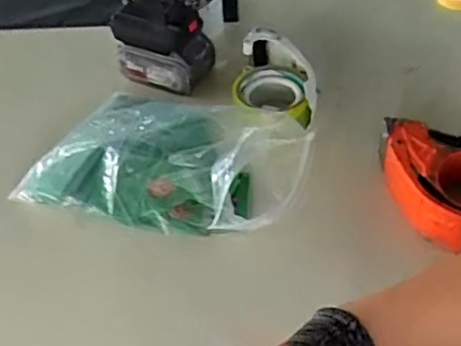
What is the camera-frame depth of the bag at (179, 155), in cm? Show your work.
Edge pixels: (38, 159), (298, 186)
Physical span across the line of sight ≈ 29.0 cm
Apparent span = √((298 − 38)² + (186 − 159)²) = 261 px
Focal length ≈ 640 px
Depth = focal length × physical span ÷ apparent span = 640 × 29.0 ÷ 261 = 71.1 cm
